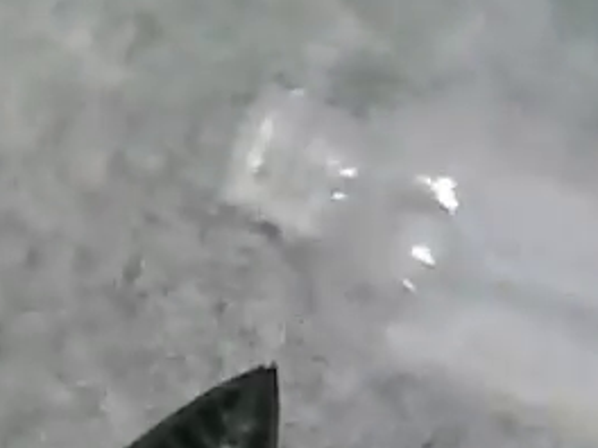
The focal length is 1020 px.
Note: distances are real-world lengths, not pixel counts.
| d(the point at column 393, row 141, the point at column 19, row 283) | 6.5 centimeters |
| Distance (the point at column 282, row 102, the point at column 41, row 385) | 6.4 centimeters |
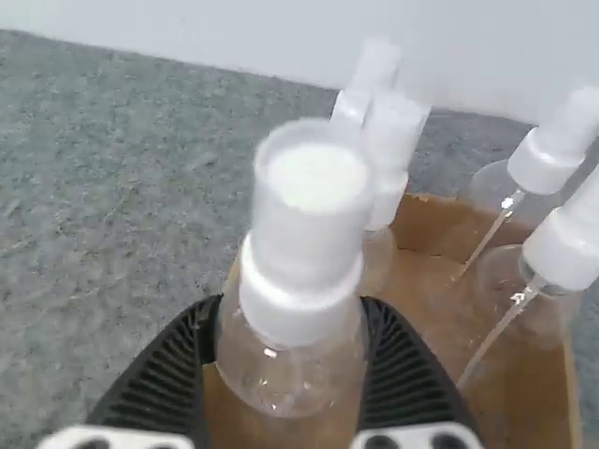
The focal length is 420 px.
| d(the cardboard box located at column 430, row 271, the point at column 37, row 97) | 35.2 centimeters |
| Distance (the point at column 257, row 82, the point at column 163, row 228) | 18.5 centimeters |
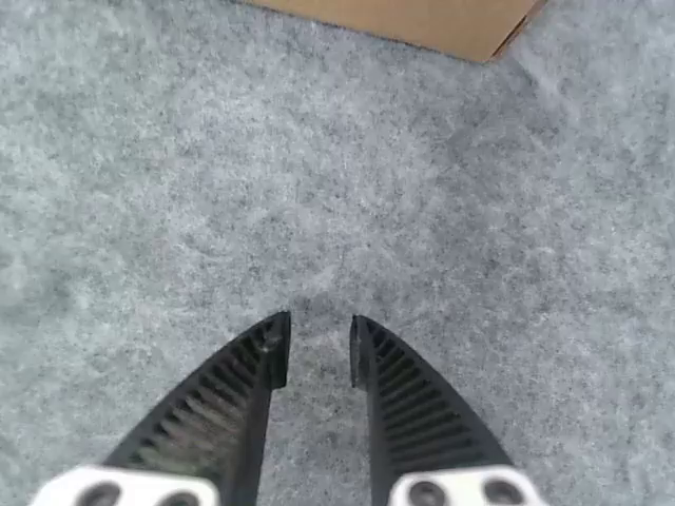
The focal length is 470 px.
| d(the cardboard box located at column 422, row 21, the point at column 321, row 473) | 13.7 centimeters |
| Distance (the point at column 629, row 463, the point at column 71, row 152) | 19.3 centimeters |
